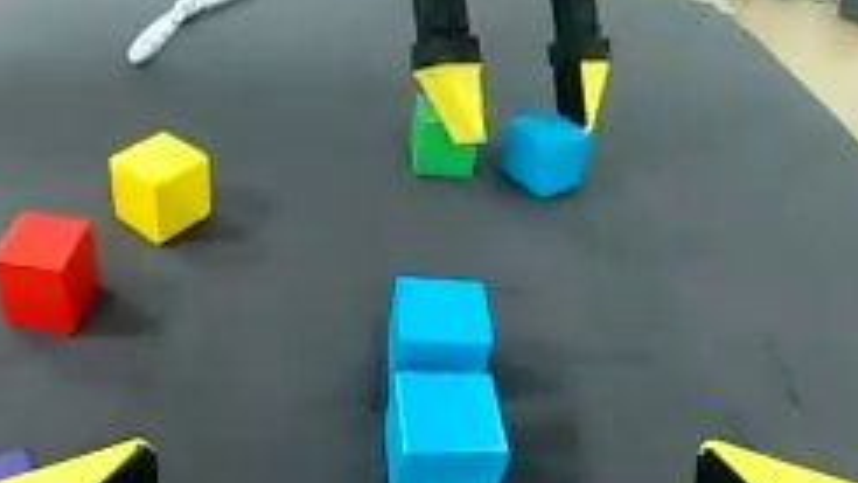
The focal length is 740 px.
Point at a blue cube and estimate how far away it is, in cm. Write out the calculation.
Location: (443, 414)
Opposite edges: (386, 441), (506, 441)
Span in pixels = 506 - 386 = 120 px
Physical span ≈ 3.2 cm
Distance from the camera = focal length × physical span / span in pixels = 740 × 3.2 / 120 = 19.7 cm
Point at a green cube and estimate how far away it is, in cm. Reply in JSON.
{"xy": [436, 152], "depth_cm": 35.3}
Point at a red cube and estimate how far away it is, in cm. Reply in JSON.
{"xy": [47, 257], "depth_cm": 22.3}
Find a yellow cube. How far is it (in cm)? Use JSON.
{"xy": [162, 176], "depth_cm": 27.4}
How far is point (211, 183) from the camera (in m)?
0.329
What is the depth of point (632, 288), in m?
0.310
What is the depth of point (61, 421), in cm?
20.4
